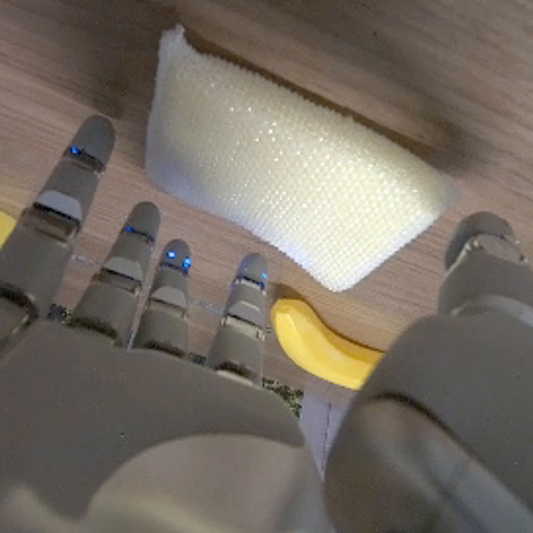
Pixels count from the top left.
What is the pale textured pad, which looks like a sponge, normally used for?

Scrubbing and cleaning.

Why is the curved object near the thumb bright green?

It's yellow, not green.

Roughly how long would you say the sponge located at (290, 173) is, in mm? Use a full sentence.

The longest side of the sponge located at (290, 173) is approximately 103 millimetres.

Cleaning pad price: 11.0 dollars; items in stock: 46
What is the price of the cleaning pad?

The cleaning pad costs 11.0 dollars.

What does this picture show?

A grey robotic hand reaches over a wooden surface with a pale textured sponge-like pad and a curved yellow object on it.

